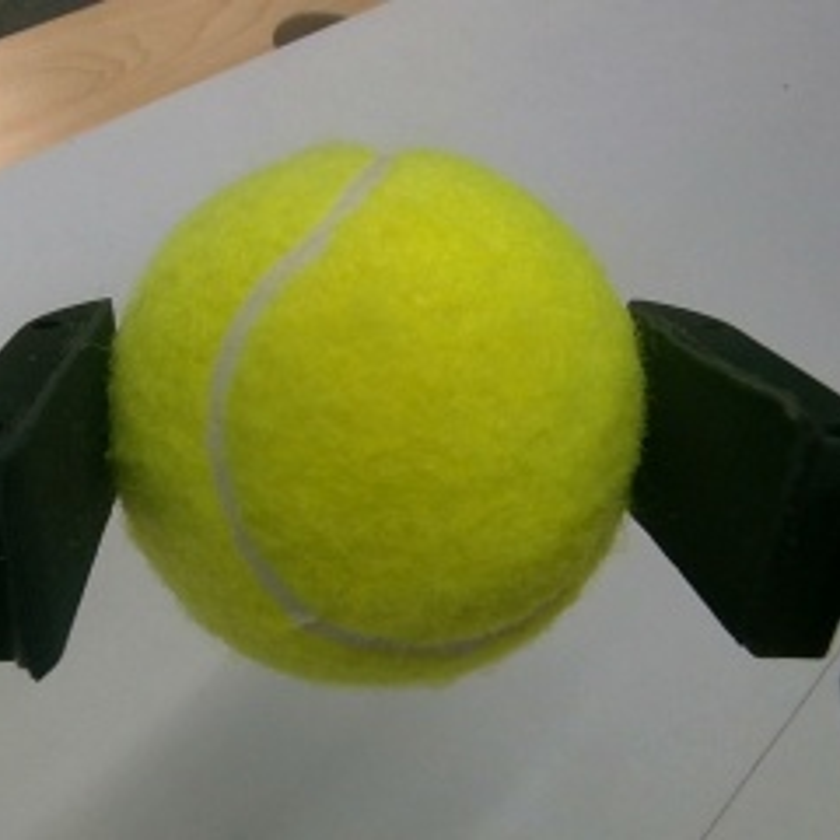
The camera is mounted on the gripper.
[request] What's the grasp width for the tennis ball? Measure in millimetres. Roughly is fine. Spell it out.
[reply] Sixty-eight millimetres.
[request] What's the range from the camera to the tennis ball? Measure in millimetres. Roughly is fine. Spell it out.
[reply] Eighty-three millimetres.
